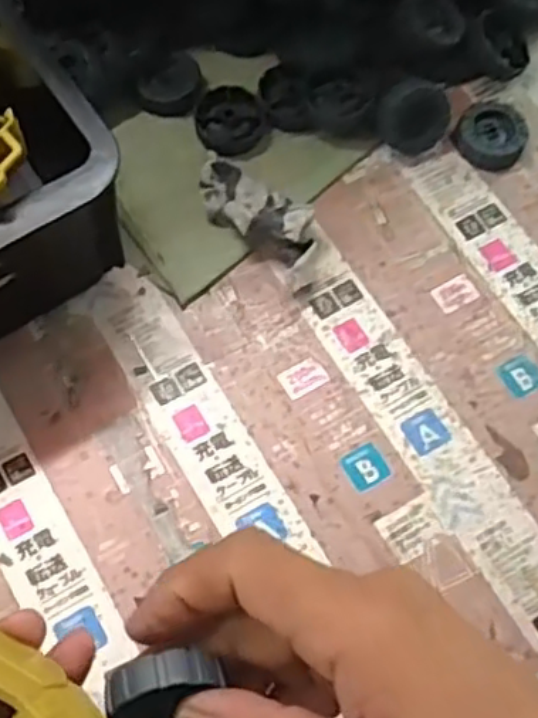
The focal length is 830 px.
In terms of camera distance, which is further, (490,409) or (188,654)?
(490,409)

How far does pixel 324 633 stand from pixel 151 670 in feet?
0.189

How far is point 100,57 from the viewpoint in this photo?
46.2 centimetres

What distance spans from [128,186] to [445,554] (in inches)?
9.99

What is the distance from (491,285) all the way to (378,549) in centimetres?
15.7

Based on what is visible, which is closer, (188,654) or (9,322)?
(188,654)

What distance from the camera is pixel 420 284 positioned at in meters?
0.450

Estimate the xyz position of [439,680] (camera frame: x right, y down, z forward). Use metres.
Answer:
(0.046, 0.087, 0.223)

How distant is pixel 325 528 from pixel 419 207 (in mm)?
188

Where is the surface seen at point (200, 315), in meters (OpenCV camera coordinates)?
(-0.036, -0.022, 0.436)

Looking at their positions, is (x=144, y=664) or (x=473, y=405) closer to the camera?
(x=144, y=664)

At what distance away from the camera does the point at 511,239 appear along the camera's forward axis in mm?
461

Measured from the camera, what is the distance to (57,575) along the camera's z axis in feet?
1.238

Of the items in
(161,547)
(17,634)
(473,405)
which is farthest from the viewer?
(473,405)

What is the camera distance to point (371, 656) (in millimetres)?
224

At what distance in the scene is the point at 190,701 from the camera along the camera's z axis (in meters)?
0.250

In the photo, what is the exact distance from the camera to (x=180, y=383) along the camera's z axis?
1.378 feet

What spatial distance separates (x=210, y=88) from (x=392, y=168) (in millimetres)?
113

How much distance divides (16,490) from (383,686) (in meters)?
0.230

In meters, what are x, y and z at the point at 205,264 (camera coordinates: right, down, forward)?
(-0.034, -0.050, 0.446)

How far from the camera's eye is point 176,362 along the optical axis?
0.424m

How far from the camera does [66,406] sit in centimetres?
41.1

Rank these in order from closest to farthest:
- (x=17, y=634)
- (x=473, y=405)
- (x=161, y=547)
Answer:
(x=17, y=634) → (x=161, y=547) → (x=473, y=405)
